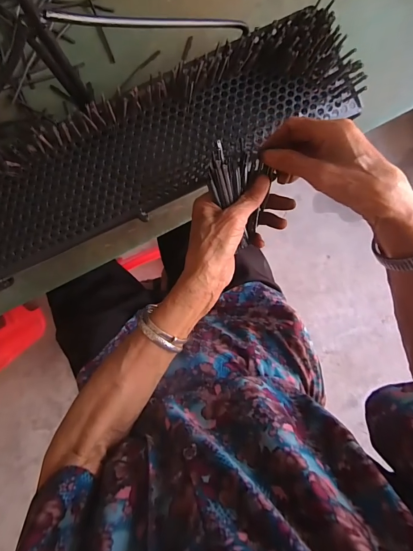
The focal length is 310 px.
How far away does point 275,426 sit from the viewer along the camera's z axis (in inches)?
12.24

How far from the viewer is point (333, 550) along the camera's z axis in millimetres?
230

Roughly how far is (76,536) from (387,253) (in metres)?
0.361

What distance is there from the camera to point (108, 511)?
275 mm

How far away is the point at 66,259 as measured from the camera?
1.444 ft

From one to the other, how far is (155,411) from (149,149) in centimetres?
29.4

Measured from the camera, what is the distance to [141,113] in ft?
1.122

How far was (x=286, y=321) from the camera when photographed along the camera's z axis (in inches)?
19.20

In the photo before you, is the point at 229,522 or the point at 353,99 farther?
the point at 353,99

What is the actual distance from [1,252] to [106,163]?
16.3 centimetres

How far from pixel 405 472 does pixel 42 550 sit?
0.278 m

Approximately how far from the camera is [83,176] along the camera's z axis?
13.40 inches

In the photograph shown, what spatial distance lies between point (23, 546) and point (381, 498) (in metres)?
0.265

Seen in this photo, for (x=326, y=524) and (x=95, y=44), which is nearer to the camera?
(x=326, y=524)

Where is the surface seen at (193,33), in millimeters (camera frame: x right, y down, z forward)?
(-21, -363, 404)

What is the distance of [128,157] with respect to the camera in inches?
13.72

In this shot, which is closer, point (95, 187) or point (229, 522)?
point (229, 522)

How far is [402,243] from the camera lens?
0.314m

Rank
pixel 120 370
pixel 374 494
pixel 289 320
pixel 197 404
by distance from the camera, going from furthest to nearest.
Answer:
pixel 289 320 > pixel 197 404 > pixel 120 370 > pixel 374 494

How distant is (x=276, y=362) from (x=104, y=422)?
0.725 ft

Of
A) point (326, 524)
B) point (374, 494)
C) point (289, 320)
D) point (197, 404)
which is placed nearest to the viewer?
point (326, 524)

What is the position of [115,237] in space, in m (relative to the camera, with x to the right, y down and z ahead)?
(-0.141, -0.064, 0.445)

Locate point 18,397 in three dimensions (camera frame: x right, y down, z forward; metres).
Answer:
(-0.675, 0.403, 1.109)
